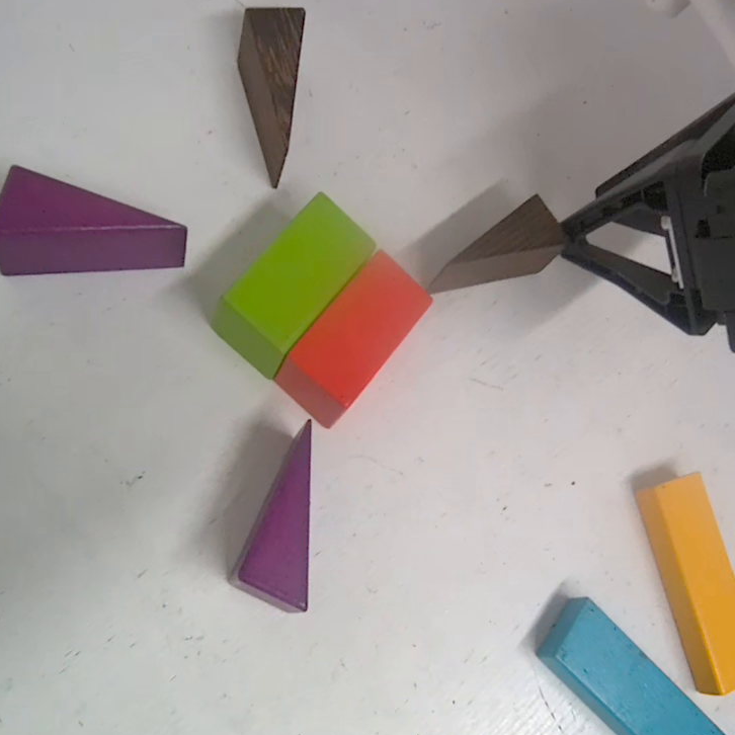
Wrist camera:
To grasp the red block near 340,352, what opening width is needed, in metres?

Close to 0.029 metres.

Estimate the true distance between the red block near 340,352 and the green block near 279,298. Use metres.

Approximately 0.029 metres.

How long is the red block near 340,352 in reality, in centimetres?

Estimated 6.4 centimetres.

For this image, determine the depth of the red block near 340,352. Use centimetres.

Somewhere near 25.4 centimetres.

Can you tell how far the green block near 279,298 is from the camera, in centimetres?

The depth is 25.0 centimetres.

